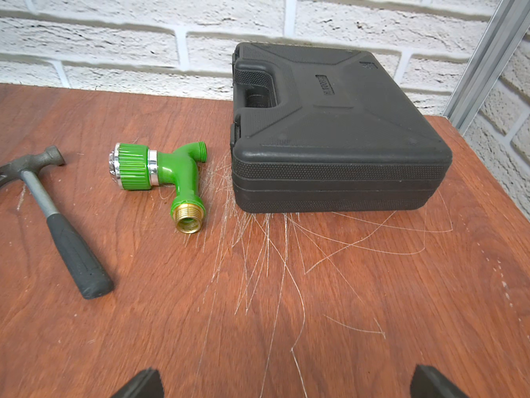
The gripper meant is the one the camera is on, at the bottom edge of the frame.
Prompt: Tell me whether the hammer @ x=94, y=283 is left or right of the end effector.
Response: left

Prompt: Suppose you drive the end effector forward by 5 centimetres. Would you still come up short of the hammer @ x=94, y=283?
Response: yes

